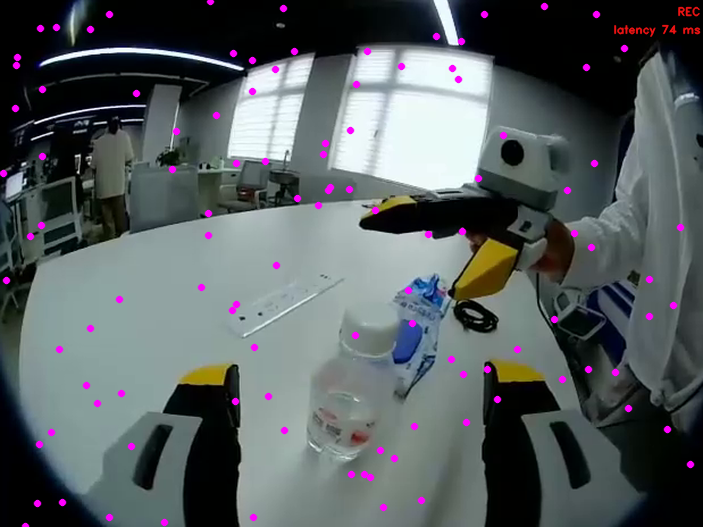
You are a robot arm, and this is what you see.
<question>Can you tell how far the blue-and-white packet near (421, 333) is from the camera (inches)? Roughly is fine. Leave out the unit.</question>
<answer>15</answer>
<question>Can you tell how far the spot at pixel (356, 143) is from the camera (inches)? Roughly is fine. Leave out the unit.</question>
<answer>103</answer>
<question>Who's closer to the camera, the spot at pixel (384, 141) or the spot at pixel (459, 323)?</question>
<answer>spot at pixel (459, 323)</answer>
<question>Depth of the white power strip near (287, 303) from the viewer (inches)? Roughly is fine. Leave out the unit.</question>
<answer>16</answer>
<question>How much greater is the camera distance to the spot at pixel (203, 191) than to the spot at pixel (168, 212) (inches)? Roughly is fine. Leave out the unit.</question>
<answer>72</answer>
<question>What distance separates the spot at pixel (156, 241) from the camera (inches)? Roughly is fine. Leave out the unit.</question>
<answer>20</answer>
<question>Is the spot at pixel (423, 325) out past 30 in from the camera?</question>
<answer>nope</answer>
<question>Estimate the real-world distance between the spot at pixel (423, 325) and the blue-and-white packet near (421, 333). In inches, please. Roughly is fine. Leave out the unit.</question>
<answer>1</answer>
